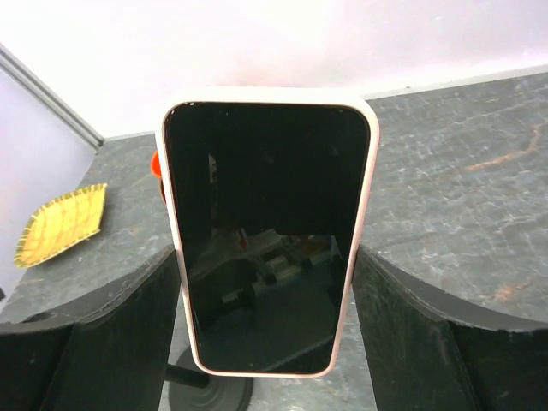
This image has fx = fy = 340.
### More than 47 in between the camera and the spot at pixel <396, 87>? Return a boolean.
False

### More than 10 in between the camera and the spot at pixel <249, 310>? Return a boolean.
False

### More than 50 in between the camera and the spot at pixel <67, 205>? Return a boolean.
False

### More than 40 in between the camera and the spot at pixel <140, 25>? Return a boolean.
False

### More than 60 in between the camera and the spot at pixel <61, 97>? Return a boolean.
False

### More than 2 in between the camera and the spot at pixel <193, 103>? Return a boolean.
True

